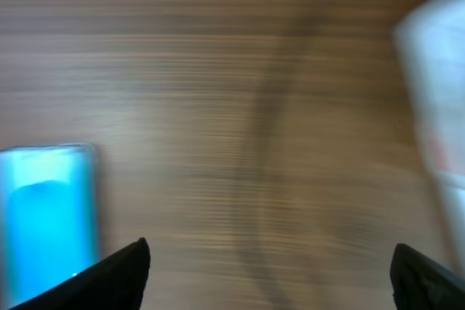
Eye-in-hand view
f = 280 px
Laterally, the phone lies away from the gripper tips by 16.4cm to the left.
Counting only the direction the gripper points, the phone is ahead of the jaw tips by 10.4cm.
